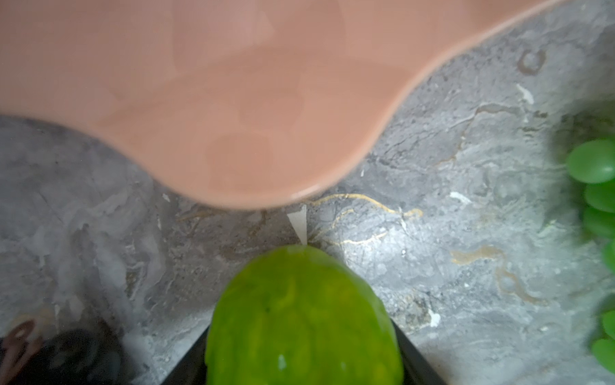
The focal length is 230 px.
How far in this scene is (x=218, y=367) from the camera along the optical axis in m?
0.059

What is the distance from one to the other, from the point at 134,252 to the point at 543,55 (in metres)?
0.211

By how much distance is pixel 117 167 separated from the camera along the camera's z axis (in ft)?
0.317

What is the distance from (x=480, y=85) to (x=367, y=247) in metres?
0.090

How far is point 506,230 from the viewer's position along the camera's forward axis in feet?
0.423

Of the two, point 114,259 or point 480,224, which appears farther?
point 480,224

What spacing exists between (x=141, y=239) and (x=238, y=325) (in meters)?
0.072

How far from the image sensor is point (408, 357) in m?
0.069

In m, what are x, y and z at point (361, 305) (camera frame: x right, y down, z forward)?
(0.016, 0.031, 0.067)

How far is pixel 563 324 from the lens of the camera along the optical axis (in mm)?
145

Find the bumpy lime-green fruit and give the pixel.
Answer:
(303, 320)

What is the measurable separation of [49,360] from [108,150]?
0.253 ft

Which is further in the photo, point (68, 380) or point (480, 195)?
point (480, 195)

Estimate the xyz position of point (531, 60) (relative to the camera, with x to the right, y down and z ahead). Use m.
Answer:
(0.106, -0.058, 0.116)

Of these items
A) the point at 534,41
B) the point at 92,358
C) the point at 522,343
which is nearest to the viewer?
the point at 92,358

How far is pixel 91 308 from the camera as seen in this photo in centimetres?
10.4

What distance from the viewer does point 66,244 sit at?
98 millimetres

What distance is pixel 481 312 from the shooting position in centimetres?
13.5
